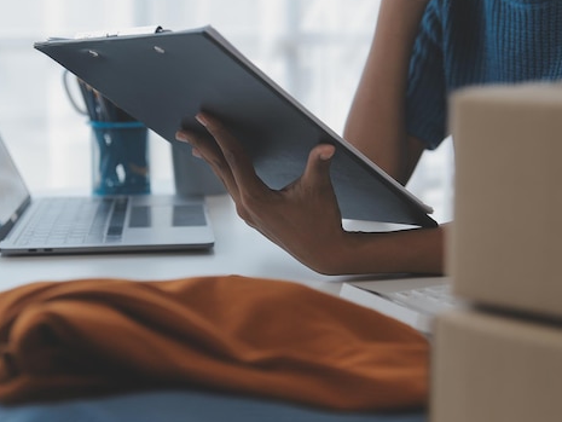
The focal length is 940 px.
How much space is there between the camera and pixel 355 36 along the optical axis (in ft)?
9.82

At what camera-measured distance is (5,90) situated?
8.74ft

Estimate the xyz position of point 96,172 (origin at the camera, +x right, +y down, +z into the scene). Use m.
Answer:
(-0.27, -0.06, 1.36)

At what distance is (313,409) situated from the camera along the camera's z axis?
0.50 m

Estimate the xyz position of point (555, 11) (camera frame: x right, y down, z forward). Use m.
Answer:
(0.37, -0.27, 1.27)

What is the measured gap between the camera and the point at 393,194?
2.98 feet

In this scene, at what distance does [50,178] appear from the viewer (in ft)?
9.00

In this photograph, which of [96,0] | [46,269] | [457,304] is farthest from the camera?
[96,0]

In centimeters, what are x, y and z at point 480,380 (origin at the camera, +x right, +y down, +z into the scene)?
(8, 7, 40)

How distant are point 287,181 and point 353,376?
1.73ft

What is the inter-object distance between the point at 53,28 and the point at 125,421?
2.35 m

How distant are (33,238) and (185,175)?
0.34 m

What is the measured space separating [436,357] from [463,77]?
3.53 ft

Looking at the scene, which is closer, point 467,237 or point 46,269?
point 467,237

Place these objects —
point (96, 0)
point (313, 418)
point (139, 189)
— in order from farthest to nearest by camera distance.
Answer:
1. point (96, 0)
2. point (139, 189)
3. point (313, 418)

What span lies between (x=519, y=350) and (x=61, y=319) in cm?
24

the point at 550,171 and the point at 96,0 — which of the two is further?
the point at 96,0

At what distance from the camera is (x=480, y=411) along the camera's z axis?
16.0 inches

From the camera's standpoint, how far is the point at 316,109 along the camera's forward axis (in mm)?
2984

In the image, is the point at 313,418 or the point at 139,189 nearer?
the point at 313,418

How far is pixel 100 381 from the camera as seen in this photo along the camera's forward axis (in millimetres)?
504

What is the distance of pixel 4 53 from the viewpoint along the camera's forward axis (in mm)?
2637

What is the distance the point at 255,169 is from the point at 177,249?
0.13 meters
